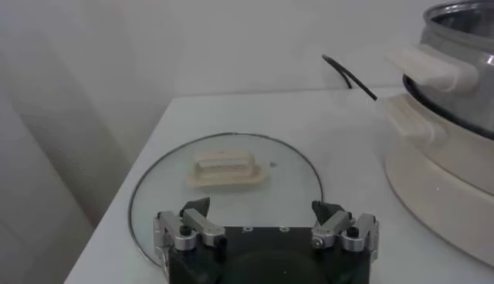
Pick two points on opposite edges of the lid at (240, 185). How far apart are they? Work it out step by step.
Actual size ≈ 28.7 cm
Edges: (128, 213), (314, 167)
Size in the image = sqrt((314 - 128)^2 + (213 - 167)^2) = 192 px
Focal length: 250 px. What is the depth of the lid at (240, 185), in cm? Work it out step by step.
Depth = focal length * actual size / size in the image = 250 * 28.7 / 192 = 37.4 cm
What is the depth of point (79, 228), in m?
0.69
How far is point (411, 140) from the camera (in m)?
0.27
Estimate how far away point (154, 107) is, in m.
0.67
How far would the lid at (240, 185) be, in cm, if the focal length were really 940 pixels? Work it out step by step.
Depth = focal length * actual size / size in the image = 940 * 28.7 / 192 = 140.5 cm
